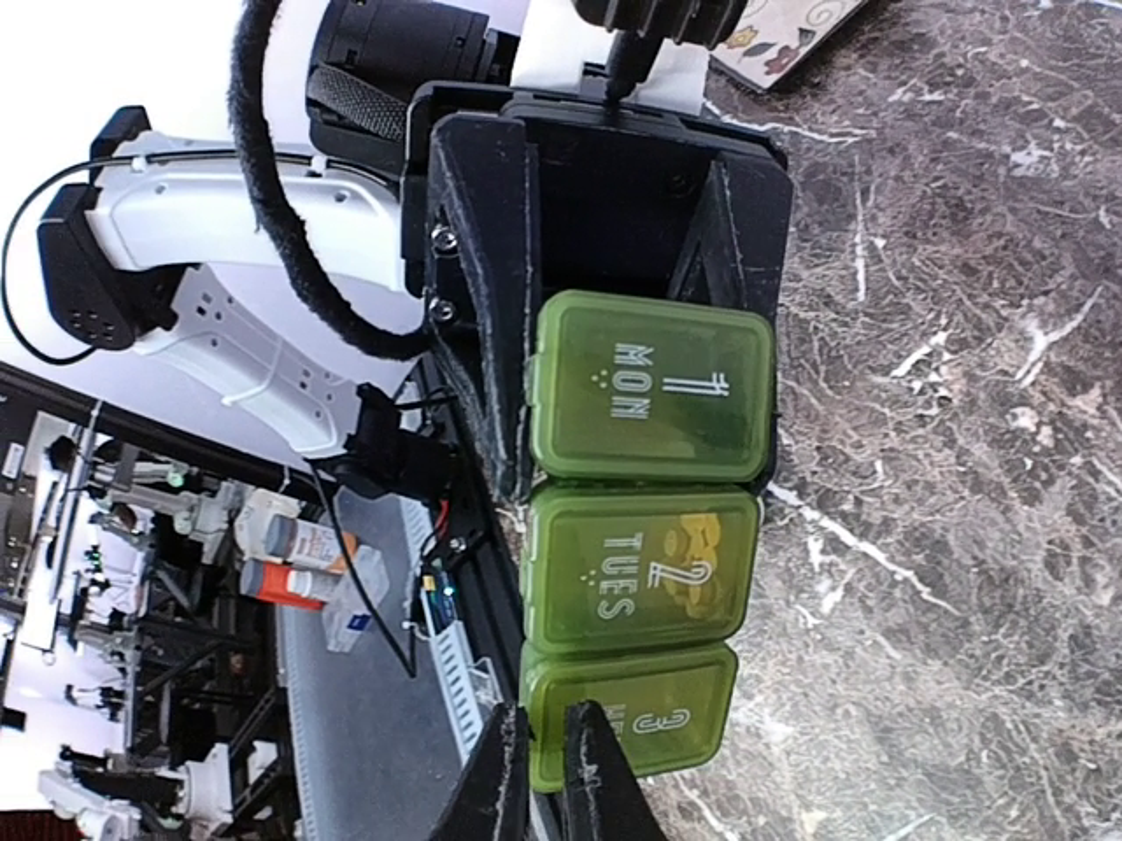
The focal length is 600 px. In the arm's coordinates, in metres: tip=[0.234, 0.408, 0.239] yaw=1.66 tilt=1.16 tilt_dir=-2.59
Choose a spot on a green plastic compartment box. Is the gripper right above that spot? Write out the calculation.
Green plastic compartment box: pixel (628, 570)
Going straight down, the gripper lands at: (546, 726)
Gap right in the picture ~ 0.019 m
Gap up in the picture ~ 0.024 m
Picture right, in the arm's axes = (cos(yaw), sin(yaw)) = (cos(1.66), sin(1.66)) = (-0.089, 0.996)
Picture up, in the arm's axes = (-sin(yaw), cos(yaw)) = (-0.996, -0.089)
Move = gap right * picture right + gap up * picture up = 0.019 * (-0.089, 0.996) + 0.024 * (-0.996, -0.089) = (-0.026, 0.017) m
Goal = tip + move = (0.234, 0.408) + (-0.026, 0.017) = (0.208, 0.425) m
Distance to move = sqrt((-0.026)**2 + 0.017**2) = 0.031 m
Lined up (within 0.02 m)? 0.031 >= 0.02, so no
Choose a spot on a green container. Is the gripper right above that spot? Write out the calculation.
Green container: pixel (649, 389)
Going straight down, the gripper lands at: (546, 726)
Gap right in the picture ~ 0.032 m
Gap up in the picture ~ 0.048 m
Picture right, in the arm's axes = (cos(yaw), sin(yaw)) = (cos(1.66), sin(1.66)) = (-0.089, 0.996)
Picture up, in the arm's axes = (-sin(yaw), cos(yaw)) = (-0.996, -0.089)
Move = gap right * picture right + gap up * picture up = 0.032 * (-0.089, 0.996) + 0.048 * (-0.996, -0.089) = (-0.051, 0.028) m
Goal = tip + move = (0.234, 0.408) + (-0.051, 0.028) = (0.183, 0.436) m
Distance to move = sqrt((-0.051)**2 + 0.028**2) = 0.058 m
Lined up (within 0.02 m)? 0.058 >= 0.02, so no
